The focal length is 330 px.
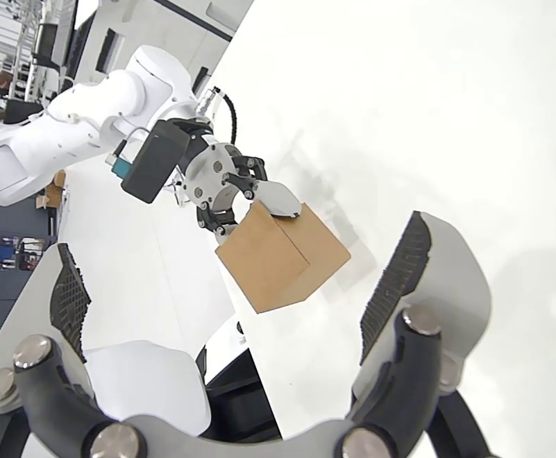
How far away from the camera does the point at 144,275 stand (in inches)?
91.91

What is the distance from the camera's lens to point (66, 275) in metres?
0.101

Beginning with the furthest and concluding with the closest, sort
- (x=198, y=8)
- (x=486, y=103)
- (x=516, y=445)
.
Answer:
(x=198, y=8)
(x=486, y=103)
(x=516, y=445)

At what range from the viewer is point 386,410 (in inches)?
2.49

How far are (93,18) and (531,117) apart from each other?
2.886ft

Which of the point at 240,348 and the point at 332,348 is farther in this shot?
the point at 240,348

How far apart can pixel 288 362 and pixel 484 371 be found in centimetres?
24.0

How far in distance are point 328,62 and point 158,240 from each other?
2.019 metres

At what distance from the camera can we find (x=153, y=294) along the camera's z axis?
2211mm

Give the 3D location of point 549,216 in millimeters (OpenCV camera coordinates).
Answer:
(223, -10, 280)

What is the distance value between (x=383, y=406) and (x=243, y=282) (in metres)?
0.277

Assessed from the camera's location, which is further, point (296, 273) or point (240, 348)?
point (240, 348)

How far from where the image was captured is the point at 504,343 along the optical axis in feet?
0.955

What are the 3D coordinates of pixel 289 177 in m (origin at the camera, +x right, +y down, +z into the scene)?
(0.013, -0.076, 0.498)

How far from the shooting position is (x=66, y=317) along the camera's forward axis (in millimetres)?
92

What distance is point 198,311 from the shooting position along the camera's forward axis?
5.960 feet

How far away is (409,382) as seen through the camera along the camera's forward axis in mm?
67

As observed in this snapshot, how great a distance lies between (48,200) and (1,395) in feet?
14.750

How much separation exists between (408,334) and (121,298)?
2854 millimetres

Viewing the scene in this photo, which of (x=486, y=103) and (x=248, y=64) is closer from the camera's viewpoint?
(x=486, y=103)

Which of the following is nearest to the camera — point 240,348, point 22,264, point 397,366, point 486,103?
point 397,366

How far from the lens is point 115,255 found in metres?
2.778

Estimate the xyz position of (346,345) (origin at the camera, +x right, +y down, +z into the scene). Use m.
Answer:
(0.079, 0.139, 0.399)
